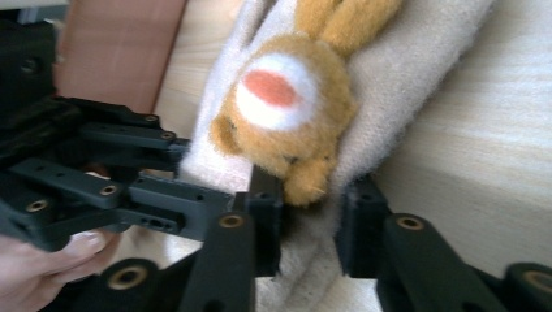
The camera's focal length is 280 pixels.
Distance of pixel (371, 264) from the lens?

2.9 inches

How much distance separates the camera from pixel (268, 204)?

2.8 inches

Which is further into the scene, pixel (395, 261) or pixel (514, 124)?

pixel (514, 124)

Give an estimate of the distance between pixel (345, 286) and pixel (395, 261).

2.2 inches

Estimate depth: pixel (346, 18).

3.4 inches

Tell me how far into the scene pixel (345, 286) sits, measured from the camera.

4.1 inches

